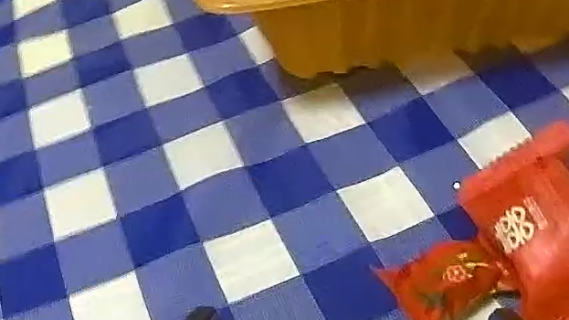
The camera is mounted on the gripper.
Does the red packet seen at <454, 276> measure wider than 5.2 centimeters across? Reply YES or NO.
NO
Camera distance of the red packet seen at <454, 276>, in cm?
about 21.5 centimeters
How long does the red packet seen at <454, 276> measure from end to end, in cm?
about 3.7 centimeters
